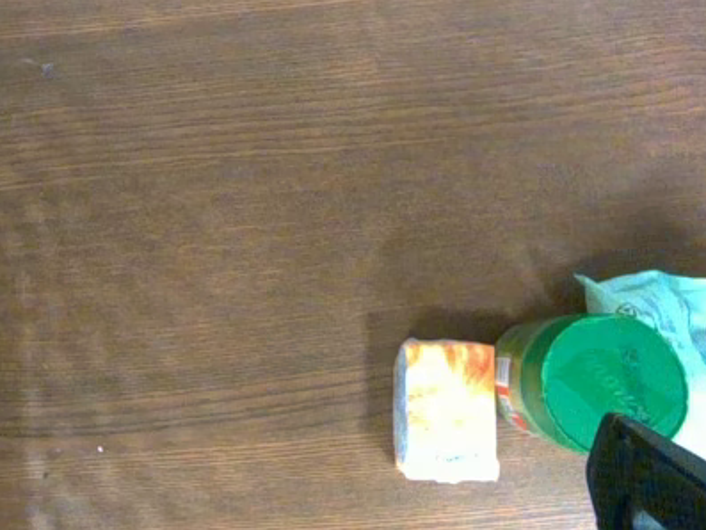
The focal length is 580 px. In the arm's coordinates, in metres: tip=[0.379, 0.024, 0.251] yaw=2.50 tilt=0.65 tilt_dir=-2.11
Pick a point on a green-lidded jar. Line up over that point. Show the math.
Green-lidded jar: at (589, 365)
Going straight down, the gripper lands at: (298, 395)
Error right in the image ≈ 0.136 m
Error up in the image ≈ 0.018 m
Image right, in the arm's axes = (cos(yaw), sin(yaw)) = (cos(2.50), sin(2.50)) = (-0.801, 0.598)
Image up, in the arm's axes = (-sin(yaw), cos(yaw)) = (-0.598, -0.801)
Move = error right * image right + error up * image up = 0.136 * (-0.801, 0.598) + 0.018 * (-0.598, -0.801) = (-0.120, 0.067) m
New position = tip + move = (0.379, 0.024) + (-0.120, 0.067) = (0.259, 0.091) m
Length of the move = sqrt((-0.120)^2 + 0.067^2) = 0.137 m
Lined up before moving (within 0.02 m)? 0.137 >= 0.02, so no
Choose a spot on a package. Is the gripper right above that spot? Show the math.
Package: at (441, 379)
Going straight down, the gripper lands at: (298, 395)
Error right in the image ≈ 0.081 m
Error up in the image ≈ 0.010 m
Image right, in the arm's axes = (cos(yaw), sin(yaw)) = (cos(2.50), sin(2.50)) = (-0.801, 0.598)
Image up, in the arm's axes = (-sin(yaw), cos(yaw)) = (-0.598, -0.801)
Move = error right * image right + error up * image up = 0.081 * (-0.801, 0.598) + 0.010 * (-0.598, -0.801) = (-0.071, 0.040) m
New position = tip + move = (0.379, 0.024) + (-0.071, 0.040) = (0.308, 0.064) m
Length of the move = sqrt((-0.071)^2 + 0.040^2) = 0.081 m
Lined up (within 0.02 m)? 0.081 >= 0.02, so no
